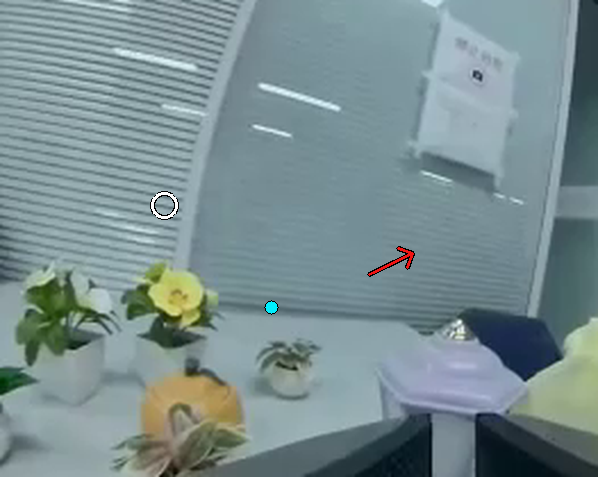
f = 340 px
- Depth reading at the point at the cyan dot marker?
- 928 millimetres
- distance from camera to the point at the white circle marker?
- 876 millimetres
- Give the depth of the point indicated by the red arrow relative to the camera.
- 963 millimetres
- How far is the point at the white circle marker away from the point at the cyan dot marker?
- 359 millimetres
